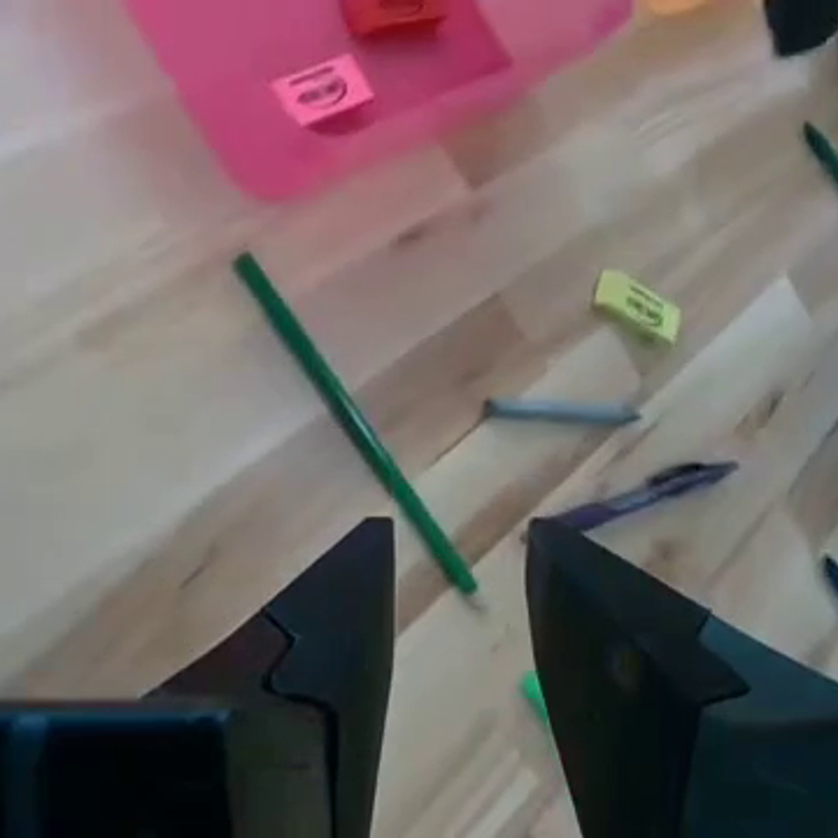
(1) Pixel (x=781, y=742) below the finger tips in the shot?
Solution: Yes.
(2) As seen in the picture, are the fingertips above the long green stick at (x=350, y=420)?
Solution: No.
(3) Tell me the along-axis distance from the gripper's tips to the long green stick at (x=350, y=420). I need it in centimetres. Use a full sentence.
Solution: Along the gripper's pointing direction, the long green stick at (x=350, y=420) lies ahead of the fingertips by 18.7 cm.
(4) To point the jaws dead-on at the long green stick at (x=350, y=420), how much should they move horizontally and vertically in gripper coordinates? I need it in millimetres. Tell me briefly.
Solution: It's 32 mm to the left and 45 mm down.
